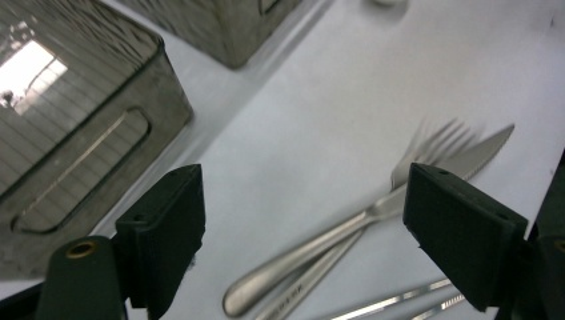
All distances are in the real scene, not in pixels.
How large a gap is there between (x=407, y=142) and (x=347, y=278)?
0.361 feet

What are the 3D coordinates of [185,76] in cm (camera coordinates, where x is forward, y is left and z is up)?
(23.7, 7.9, 6.9)

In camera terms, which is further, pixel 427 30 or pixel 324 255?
pixel 427 30

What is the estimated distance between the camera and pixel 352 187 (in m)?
0.208

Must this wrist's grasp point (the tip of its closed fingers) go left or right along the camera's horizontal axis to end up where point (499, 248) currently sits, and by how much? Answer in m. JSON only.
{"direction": "right", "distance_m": 0.038}

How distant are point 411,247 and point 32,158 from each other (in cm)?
27.5

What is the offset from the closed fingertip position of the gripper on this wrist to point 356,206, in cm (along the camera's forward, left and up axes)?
(9.0, -4.2, -2.5)

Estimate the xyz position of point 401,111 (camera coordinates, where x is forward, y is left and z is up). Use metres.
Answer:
(0.229, -0.095, 0.039)

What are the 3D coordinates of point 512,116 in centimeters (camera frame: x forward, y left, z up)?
(22.9, -18.4, 3.5)

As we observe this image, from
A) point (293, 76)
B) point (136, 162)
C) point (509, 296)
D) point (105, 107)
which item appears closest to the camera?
point (509, 296)

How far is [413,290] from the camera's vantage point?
185mm

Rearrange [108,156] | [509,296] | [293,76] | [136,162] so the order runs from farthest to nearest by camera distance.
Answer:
[293,76] > [108,156] > [136,162] > [509,296]

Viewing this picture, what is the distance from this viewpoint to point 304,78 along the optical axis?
0.239m

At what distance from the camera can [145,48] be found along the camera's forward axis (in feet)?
0.582

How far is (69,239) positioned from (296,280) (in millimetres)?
141

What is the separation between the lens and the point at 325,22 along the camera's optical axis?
25.9cm

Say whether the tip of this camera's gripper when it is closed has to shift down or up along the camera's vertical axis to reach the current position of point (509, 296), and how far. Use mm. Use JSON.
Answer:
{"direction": "down", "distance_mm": 23}

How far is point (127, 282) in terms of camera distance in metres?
0.066

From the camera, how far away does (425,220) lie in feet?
0.286

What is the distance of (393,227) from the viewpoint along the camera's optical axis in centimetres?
19.9

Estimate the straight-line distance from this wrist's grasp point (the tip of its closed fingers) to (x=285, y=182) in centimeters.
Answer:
9.5

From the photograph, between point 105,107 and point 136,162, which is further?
point 136,162

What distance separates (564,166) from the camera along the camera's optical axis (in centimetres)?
22.1

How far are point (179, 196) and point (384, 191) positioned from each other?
0.541 ft

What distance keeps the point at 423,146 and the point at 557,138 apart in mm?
108
